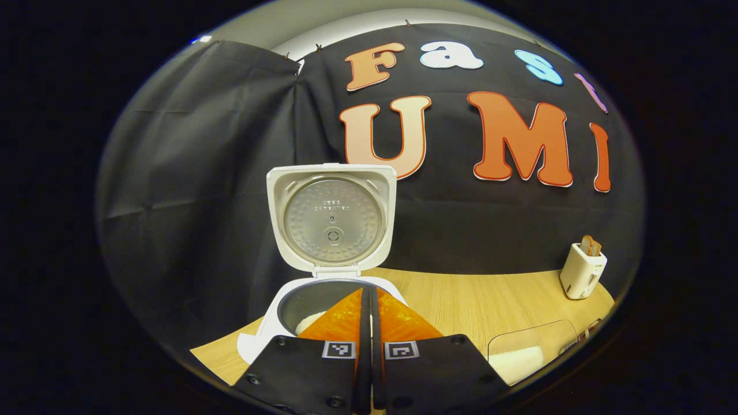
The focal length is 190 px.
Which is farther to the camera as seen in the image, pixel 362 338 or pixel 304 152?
pixel 304 152

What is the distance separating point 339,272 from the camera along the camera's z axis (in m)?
0.404

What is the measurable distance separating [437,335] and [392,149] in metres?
0.599

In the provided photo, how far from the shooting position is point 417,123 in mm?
515

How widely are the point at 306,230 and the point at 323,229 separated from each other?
0.036 metres

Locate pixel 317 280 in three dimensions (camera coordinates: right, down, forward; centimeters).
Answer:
(-11.5, 17.8, 37.4)

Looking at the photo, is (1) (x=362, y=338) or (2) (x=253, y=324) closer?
(1) (x=362, y=338)

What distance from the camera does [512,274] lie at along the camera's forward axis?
50.9cm

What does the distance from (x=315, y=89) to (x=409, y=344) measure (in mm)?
1091

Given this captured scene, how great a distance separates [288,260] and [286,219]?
110mm

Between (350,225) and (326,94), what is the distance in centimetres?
77.8

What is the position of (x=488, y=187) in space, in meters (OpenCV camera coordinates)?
(0.347, -0.075, 0.453)

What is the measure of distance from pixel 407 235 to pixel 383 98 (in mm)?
578

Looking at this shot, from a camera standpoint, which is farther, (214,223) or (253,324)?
(214,223)

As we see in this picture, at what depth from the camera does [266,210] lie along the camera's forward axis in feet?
2.348

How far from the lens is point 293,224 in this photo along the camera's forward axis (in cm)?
36.1

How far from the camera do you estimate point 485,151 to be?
0.429 m

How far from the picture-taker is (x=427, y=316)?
427mm

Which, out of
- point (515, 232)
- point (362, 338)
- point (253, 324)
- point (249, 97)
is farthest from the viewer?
point (249, 97)

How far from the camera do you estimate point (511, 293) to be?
41.0 cm

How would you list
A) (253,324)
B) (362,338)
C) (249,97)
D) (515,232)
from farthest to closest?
(249,97) → (515,232) → (253,324) → (362,338)

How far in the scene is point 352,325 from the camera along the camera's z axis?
0.296 ft

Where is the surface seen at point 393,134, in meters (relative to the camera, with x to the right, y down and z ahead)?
(0.084, -0.293, 0.573)
